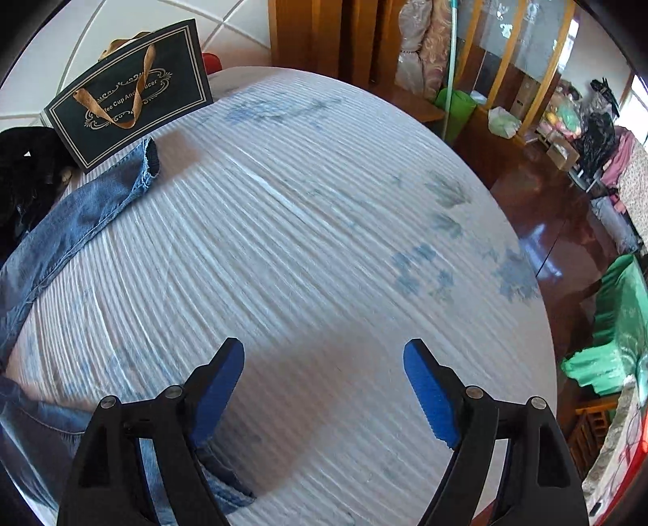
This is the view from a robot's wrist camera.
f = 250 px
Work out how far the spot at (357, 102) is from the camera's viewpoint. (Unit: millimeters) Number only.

315

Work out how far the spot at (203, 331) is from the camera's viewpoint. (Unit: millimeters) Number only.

169

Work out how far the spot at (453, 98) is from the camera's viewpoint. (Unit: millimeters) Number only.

791

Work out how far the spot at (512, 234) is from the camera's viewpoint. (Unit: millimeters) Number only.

216

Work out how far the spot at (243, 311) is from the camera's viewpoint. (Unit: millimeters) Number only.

175

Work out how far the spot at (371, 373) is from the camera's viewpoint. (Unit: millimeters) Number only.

157

